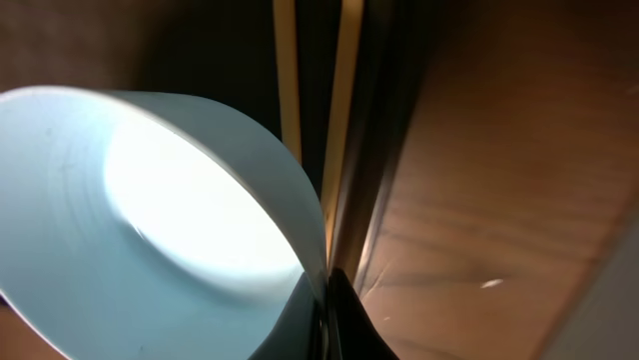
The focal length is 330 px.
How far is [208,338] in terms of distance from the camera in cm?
13.9

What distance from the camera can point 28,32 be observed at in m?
0.14

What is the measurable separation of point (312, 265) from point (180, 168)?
7.4 centimetres

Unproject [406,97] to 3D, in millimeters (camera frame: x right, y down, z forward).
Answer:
(35, -31, 126)

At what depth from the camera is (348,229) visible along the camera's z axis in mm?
153

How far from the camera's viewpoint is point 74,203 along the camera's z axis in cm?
12.8

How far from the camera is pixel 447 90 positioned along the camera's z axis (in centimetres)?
12.3

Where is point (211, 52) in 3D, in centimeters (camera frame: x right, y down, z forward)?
(-4.2, -5.1, 13.0)

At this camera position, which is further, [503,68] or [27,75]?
[27,75]

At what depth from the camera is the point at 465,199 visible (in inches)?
5.53

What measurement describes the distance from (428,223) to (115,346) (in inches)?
5.57

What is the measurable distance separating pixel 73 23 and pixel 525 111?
18.6 centimetres

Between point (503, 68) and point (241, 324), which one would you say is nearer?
point (503, 68)

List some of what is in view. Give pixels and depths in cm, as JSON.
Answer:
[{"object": "light blue bowl", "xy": [150, 220], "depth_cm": 14.2}]

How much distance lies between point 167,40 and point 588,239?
0.20 m

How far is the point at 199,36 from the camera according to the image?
128mm

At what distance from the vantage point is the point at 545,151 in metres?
0.13
